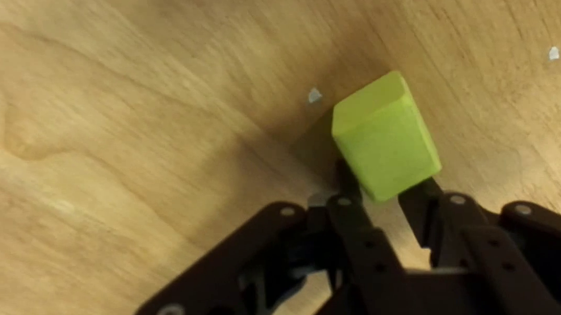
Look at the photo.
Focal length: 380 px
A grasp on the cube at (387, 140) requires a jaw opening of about 3 cm.
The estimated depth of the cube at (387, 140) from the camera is 13 cm.
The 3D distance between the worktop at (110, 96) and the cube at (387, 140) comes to 11 cm.
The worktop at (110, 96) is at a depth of 15 cm.
